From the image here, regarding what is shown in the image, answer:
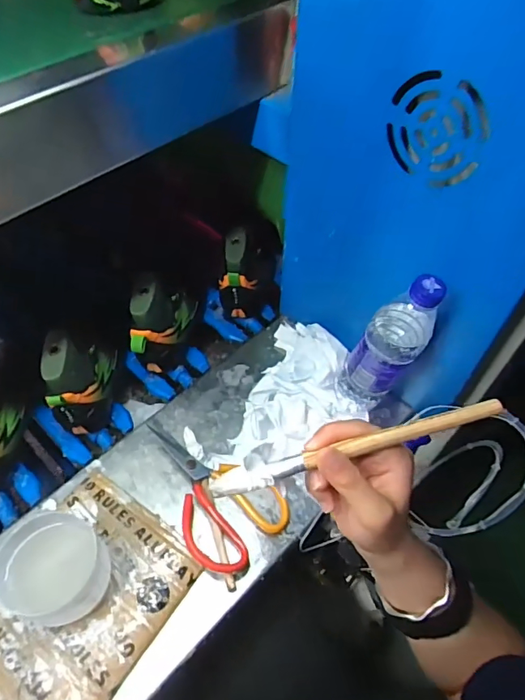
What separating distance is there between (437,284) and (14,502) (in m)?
0.551

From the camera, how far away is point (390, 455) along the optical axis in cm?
32.1

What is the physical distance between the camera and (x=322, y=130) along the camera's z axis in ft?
1.624

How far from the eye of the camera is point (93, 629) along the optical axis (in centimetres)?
47.4

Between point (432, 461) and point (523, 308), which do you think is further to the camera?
point (432, 461)

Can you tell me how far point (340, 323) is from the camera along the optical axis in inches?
26.64

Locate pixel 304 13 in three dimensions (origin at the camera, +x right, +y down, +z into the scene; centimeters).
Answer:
(3.6, -29.2, 42.6)

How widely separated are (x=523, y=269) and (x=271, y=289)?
43.6 centimetres

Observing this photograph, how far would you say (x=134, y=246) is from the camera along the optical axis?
802 millimetres

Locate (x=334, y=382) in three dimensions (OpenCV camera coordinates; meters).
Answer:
(0.096, 0.043, 0.653)

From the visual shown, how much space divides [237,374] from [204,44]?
39.8 centimetres

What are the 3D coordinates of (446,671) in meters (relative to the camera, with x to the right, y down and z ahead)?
(0.154, 0.270, 0.404)

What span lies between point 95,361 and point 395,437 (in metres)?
0.447

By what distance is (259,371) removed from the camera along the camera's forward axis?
68.8 centimetres

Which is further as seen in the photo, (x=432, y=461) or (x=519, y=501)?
(x=432, y=461)

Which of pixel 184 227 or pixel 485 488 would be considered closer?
pixel 485 488

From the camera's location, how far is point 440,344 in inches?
21.79

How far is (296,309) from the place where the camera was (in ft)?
2.330

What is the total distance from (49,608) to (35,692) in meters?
0.087

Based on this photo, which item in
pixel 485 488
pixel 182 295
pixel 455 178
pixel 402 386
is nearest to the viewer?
pixel 455 178

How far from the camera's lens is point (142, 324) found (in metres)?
0.634

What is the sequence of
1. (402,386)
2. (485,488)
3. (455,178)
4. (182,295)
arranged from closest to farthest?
1. (455,178)
2. (485,488)
3. (402,386)
4. (182,295)

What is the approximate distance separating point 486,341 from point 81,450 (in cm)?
51.6
